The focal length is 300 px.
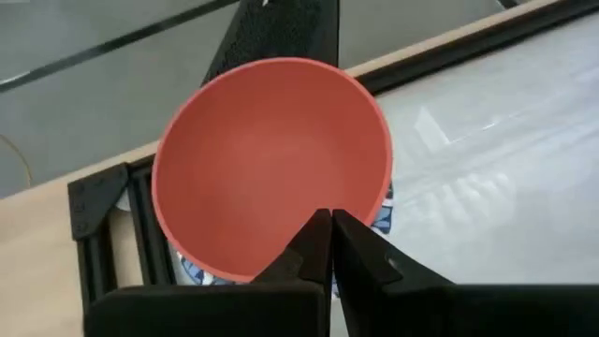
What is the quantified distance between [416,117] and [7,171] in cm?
167.2

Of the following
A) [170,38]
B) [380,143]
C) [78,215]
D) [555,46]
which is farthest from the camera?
[170,38]

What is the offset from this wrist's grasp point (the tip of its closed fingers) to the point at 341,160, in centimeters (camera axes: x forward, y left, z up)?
(10.5, -1.7, 2.8)

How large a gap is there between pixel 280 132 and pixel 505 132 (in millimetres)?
230

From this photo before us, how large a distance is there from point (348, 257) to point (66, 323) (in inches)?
10.75

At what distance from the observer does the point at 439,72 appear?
331 mm

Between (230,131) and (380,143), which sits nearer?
(380,143)

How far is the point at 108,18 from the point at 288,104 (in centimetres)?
193.2

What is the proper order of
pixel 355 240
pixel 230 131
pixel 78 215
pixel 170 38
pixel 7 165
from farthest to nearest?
pixel 170 38 → pixel 7 165 → pixel 78 215 → pixel 230 131 → pixel 355 240

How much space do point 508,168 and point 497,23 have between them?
166 mm

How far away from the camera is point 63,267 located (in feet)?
0.84

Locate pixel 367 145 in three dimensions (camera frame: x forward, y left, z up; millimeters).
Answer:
(193, -41, 17)

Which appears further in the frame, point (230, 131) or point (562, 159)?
point (562, 159)

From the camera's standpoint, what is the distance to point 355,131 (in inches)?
7.91

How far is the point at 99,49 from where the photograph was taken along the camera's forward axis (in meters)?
1.54

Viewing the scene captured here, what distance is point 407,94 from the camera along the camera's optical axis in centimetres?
32.4

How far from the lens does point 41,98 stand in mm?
1429

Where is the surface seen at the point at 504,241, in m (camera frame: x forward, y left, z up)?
(0.257, -0.173, -0.058)

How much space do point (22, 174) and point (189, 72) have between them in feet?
2.69

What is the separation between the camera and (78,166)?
4.132 feet

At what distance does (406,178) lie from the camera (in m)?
0.29

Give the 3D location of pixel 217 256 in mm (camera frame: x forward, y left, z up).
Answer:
(175, 49, -48)

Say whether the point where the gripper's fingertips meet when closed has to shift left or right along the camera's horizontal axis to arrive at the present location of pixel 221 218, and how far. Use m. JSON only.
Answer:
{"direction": "left", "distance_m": 0.064}

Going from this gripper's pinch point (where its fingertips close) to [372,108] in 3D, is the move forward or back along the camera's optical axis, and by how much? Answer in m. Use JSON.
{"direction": "forward", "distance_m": 0.074}

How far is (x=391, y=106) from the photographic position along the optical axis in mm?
319

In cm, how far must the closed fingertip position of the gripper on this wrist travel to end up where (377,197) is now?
6.7

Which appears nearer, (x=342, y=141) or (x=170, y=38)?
(x=342, y=141)
